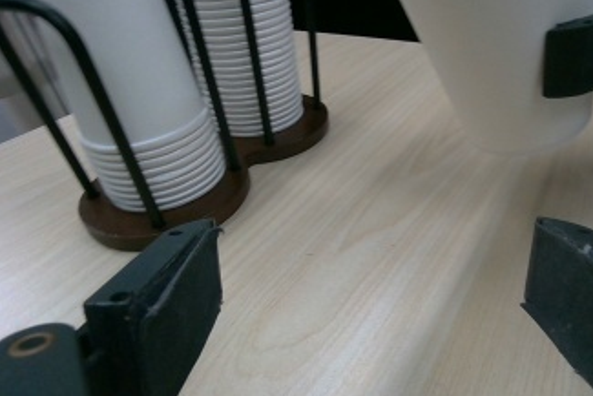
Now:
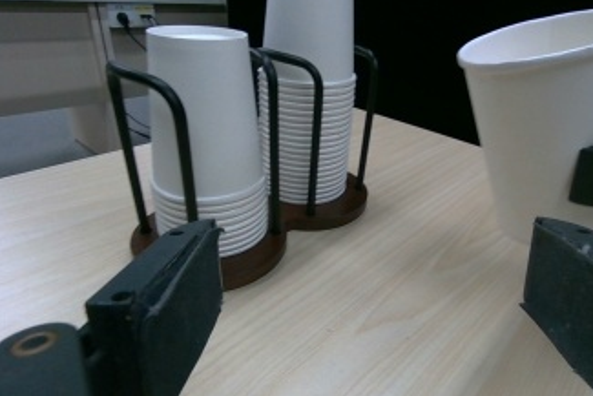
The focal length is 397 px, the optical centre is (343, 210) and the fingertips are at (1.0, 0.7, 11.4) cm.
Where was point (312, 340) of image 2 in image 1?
[294, 267]
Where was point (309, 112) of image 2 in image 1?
[239, 27]
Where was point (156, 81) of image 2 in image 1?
[35, 4]
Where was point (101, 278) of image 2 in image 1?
[56, 255]
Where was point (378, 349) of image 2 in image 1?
[364, 262]
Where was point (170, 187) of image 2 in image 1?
[98, 137]
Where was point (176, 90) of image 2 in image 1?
[63, 13]
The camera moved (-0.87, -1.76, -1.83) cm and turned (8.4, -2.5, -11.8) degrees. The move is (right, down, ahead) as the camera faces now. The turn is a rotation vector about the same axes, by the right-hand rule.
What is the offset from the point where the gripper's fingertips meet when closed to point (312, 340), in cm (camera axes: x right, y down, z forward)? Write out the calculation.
In image 1: (294, 267)
Lens distortion: small
With the camera's turn undone = (294, 267) rotated by (-8.4, 2.5, 11.8) degrees = (293, 317)
Shift in y = 317 − 340 = -23 px
Pixels from centre = 317 − 210 = 107 px
Depth = (focal length × move down − pixels from centre × move ahead) / shift = (397 × (-1.76) − 107 × (-1.83)) / (-23) = (-698.72 − (-195.81)) / (-23) = -502.91 / (-23) = 21.9 cm
Right of the camera = (x − centre x) × depth / focal length = (312 − 343) × 21.9 / 397 = -1.7 cm
Down from the camera = (y − centre y) × depth / focal length = (340 − 210) × 21.9 / 397 = 7.2 cm
From the fingertips = (right, down, depth) − fingertips = (-1.7, 7.2, 21.9) − (1.0, 0.7, 11.4) = (-2.7, 6.5, 10.5) cm
Would the fingertips close on that exact spot? no
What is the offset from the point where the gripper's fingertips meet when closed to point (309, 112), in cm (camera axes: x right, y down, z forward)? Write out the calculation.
In image 1: (239, 27)
Lens distortion: small
With the camera's turn undone = (239, 27) rotated by (-8.4, 2.5, 11.8) degrees = (294, 80)
Shift in y = 80 − 112 = -32 px
Pixels from centre = 80 − 210 = -130 px
Depth = (focal length × move down − pixels from centre × move ahead) / shift = (397 × (-1.76) − (-130) × (-1.83)) / (-32) = (-698.72 − 237.9) / (-32) = -936.62 / (-32) = 29.3 cm
Right of the camera = (x − centre x) × depth / focal length = (309 − 343) × 29.3 / 397 = -2.5 cm
Down from the camera = (y − centre y) × depth / focal length = (112 − 210) × 29.3 / 397 = -7.2 cm
From the fingertips = (right, down, depth) − fingertips = (-2.5, -7.2, 29.3) − (1.0, 0.7, 11.4) = (-3.5, -7.9, 17.9) cm
Would the fingertips close on that exact spot? no
